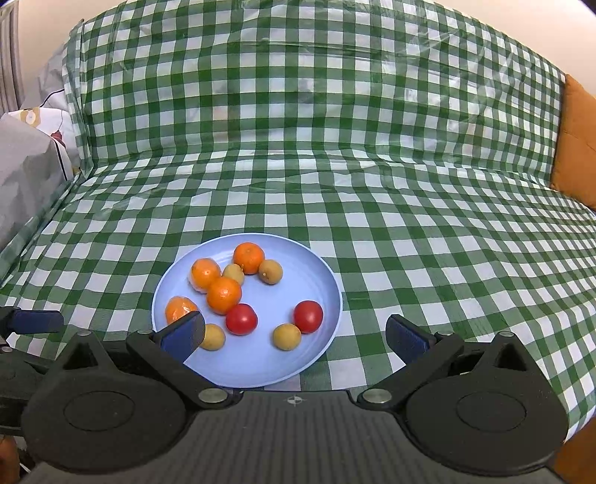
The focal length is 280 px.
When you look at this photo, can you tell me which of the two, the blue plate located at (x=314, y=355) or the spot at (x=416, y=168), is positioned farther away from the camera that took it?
spot at (x=416, y=168)
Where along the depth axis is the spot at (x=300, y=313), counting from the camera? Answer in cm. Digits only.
26.3
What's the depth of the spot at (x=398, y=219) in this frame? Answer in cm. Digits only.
41.6
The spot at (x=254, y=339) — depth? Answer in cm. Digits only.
26.2
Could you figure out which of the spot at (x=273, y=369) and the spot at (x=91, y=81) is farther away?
spot at (x=91, y=81)
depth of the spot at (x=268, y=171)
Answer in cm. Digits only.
50.4
